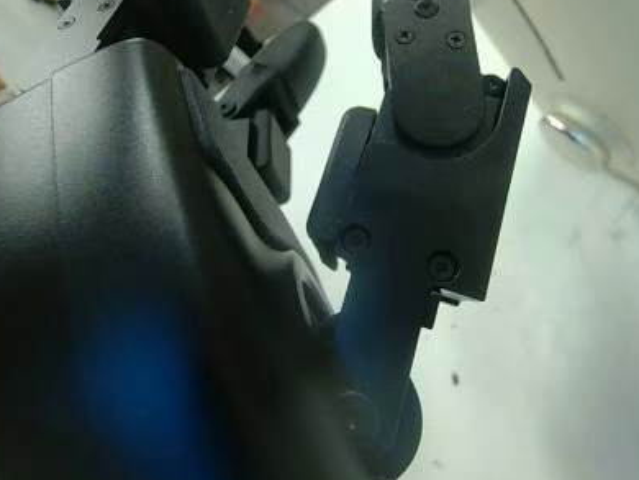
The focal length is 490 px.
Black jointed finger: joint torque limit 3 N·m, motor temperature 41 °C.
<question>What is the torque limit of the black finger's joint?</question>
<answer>3 N·m</answer>
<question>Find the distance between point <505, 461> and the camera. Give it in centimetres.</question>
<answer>From the lens, point <505, 461> is about 18.2 cm away.</answer>
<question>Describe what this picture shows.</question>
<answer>A close-up of a black robotic hand or gripper, with jointed, screwed-together finger parts over a pale, bright surface.</answer>
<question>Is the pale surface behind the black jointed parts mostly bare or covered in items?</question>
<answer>Mostly bare.</answer>
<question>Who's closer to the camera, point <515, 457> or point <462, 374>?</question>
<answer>Comparing how far point <515, 457> and point <462, 374> are from the camera, the nearer is point <515, 457>.</answer>
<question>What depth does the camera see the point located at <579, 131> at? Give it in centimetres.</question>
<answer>Seen from the camera, the point located at <579, 131> lies at a depth of 16.6 cm.</answer>
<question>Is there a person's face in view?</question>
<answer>No.</answer>
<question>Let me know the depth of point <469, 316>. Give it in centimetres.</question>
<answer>From where the picture was taken, point <469, 316> is about 22.0 cm away.</answer>
